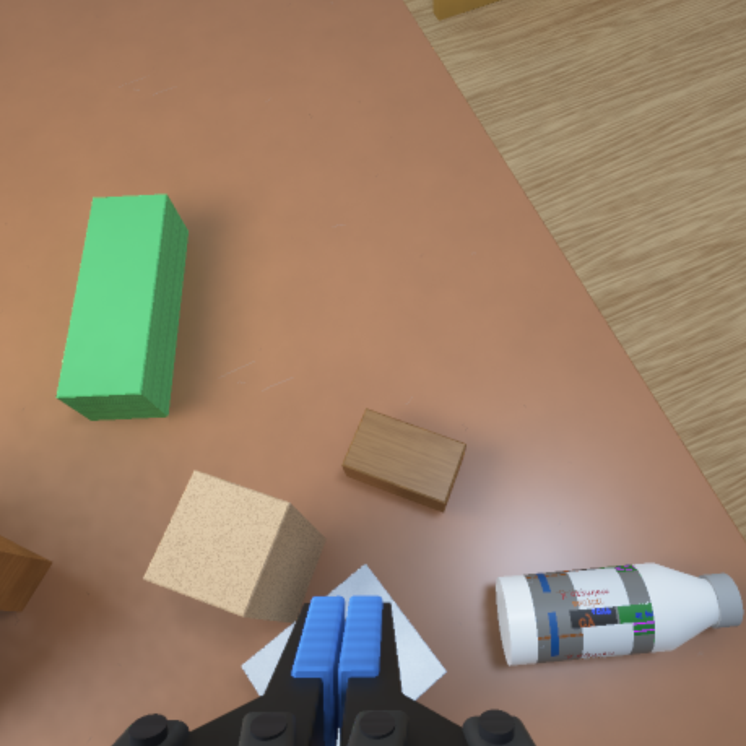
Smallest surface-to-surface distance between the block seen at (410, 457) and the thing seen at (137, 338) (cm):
13.8
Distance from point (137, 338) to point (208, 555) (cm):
19.1
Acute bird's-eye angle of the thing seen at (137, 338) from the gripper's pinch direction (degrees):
88
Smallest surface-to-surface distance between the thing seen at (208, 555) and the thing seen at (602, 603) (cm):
11.2
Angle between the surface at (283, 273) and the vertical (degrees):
90
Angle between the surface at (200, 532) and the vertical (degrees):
90
